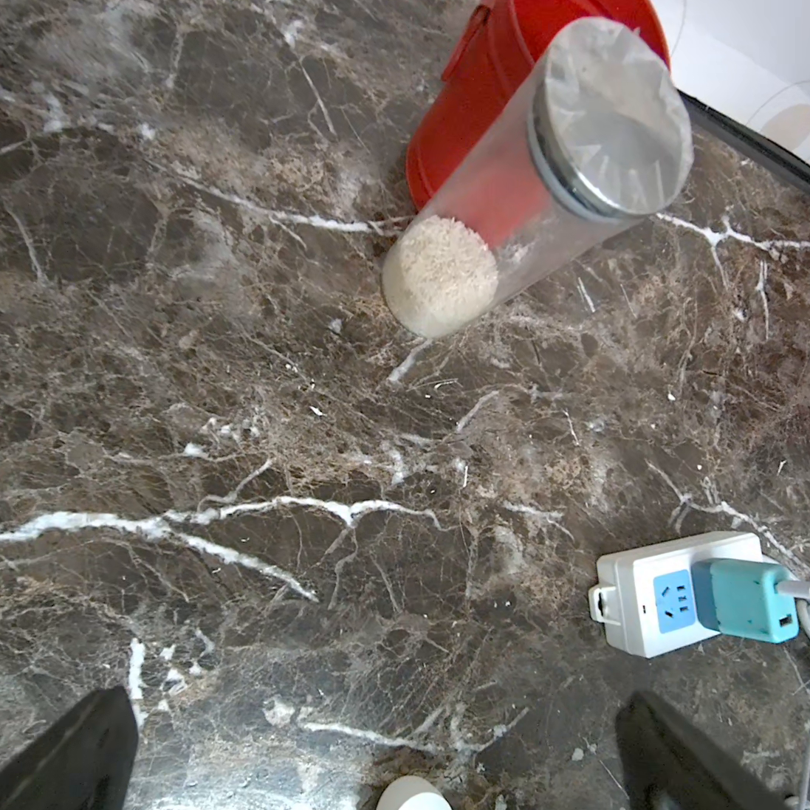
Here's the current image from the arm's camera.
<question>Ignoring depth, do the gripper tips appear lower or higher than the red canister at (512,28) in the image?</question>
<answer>Lower</answer>
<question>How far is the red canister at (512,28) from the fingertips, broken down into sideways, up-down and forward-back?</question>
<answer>2.4 inches to the right; 5.5 inches up; 8.1 inches forward</answer>
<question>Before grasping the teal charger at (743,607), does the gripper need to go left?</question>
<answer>Nope</answer>
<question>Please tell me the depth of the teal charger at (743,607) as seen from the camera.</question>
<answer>11.9 inches</answer>
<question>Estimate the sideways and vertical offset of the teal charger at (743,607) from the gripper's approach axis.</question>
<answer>9.0 inches to the right; 5.4 inches down</answer>
